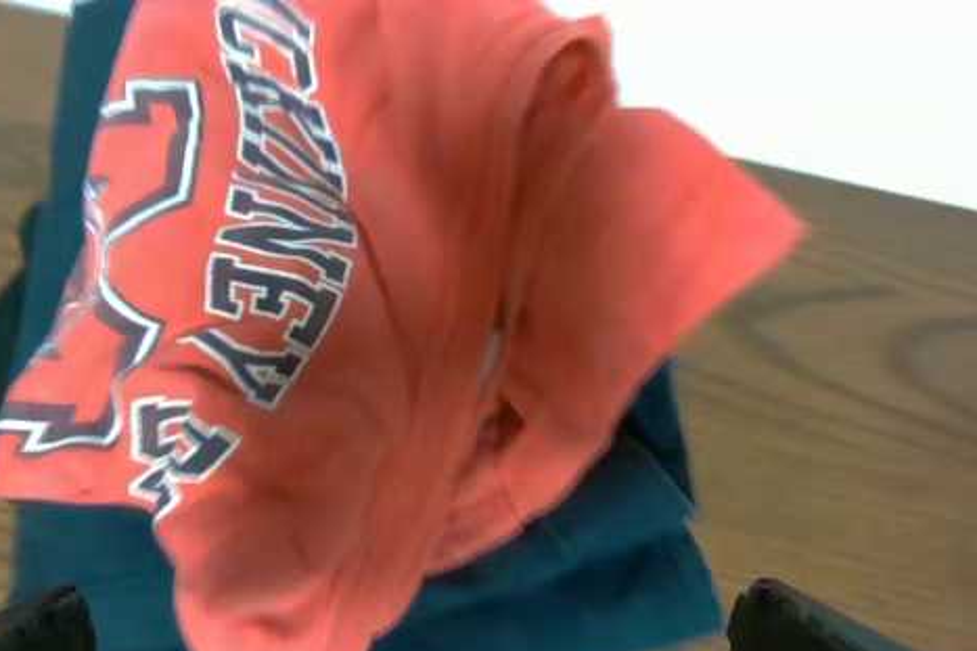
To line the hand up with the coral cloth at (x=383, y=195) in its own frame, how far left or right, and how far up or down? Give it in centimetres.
Left: 1.1 centimetres, then up: 2.5 centimetres
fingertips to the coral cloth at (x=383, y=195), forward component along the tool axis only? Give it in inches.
About 6.7 inches
